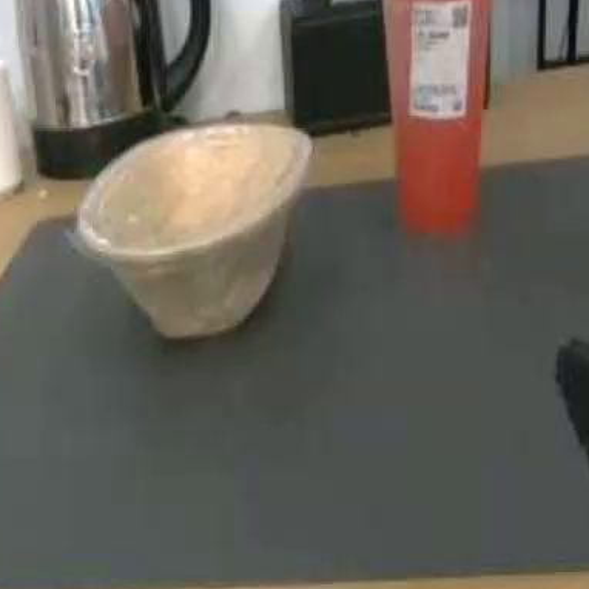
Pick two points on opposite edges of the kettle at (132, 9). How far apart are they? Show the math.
Physical size ≈ 20.3 cm
Endpoints: (16, 19), (210, 3)
Size in pixels = √((210 - 16)² + (19 - 3)²) = 195 px
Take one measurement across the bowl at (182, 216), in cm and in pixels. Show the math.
Physical size ≈ 13.4 cm
Endpoints: (92, 187), (281, 249)
Size in pixels = √((281 - 92)² + (249 - 187)²) = 199 px
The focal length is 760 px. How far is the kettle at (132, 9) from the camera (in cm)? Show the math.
Distance from the camera = focal length · physical size / size in pixels = 760 · 20.3 / 195 = 79.1 cm
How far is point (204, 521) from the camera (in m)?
0.347
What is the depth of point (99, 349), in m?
0.493
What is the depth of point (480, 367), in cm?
41.2
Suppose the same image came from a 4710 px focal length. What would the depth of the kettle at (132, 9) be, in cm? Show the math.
Distance from the camera = focal length · physical size / size in pixels = 4710 · 20.3 / 195 = 490.3 cm
